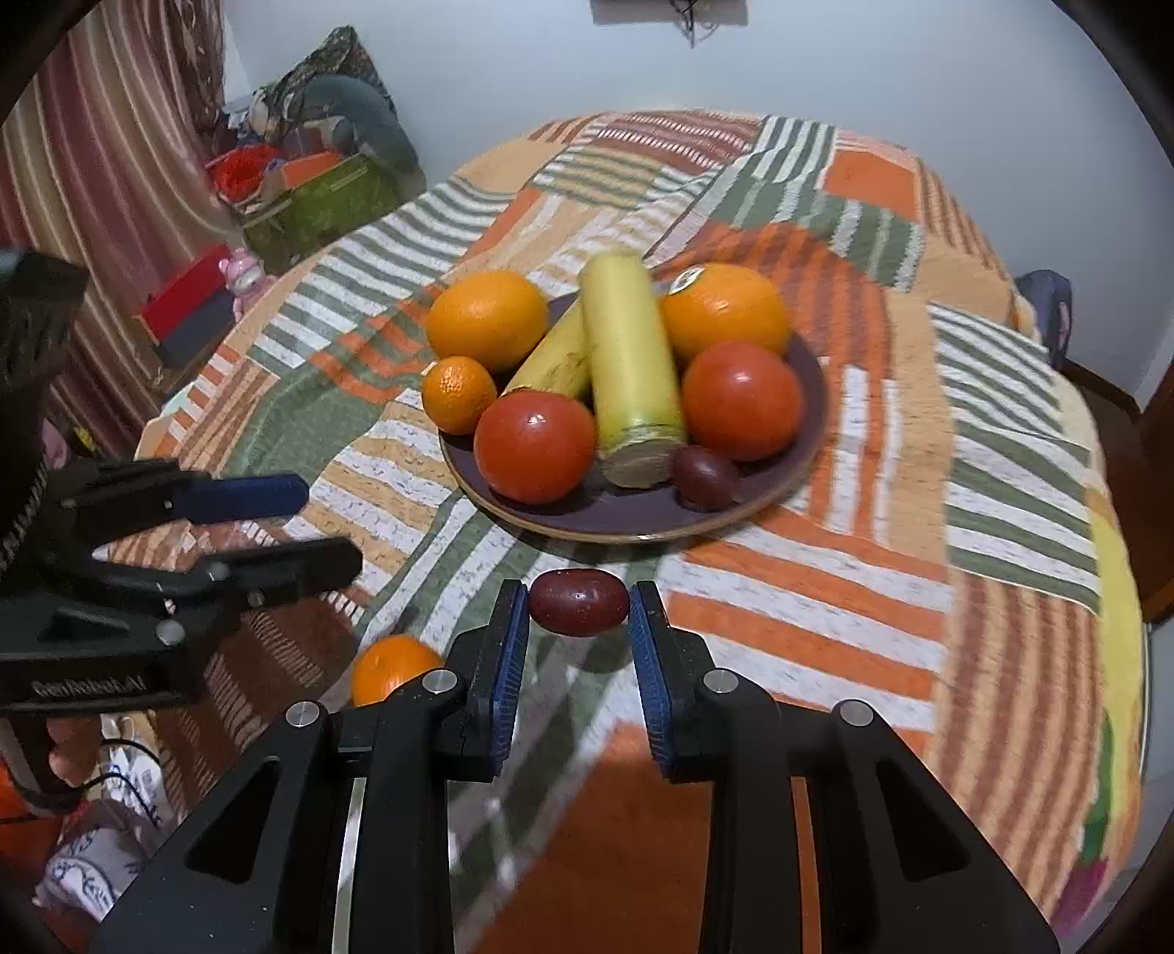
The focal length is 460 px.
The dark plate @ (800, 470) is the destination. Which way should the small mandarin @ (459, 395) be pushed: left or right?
right

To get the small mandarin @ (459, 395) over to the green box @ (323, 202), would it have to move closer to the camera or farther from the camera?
farther

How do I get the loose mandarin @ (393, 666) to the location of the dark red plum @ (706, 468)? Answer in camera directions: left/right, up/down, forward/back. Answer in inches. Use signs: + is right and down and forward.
4, -3, 1

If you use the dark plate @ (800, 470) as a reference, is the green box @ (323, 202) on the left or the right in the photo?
left

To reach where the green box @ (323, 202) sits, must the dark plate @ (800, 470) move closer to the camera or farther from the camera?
farther

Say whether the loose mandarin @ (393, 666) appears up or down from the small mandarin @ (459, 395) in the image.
down

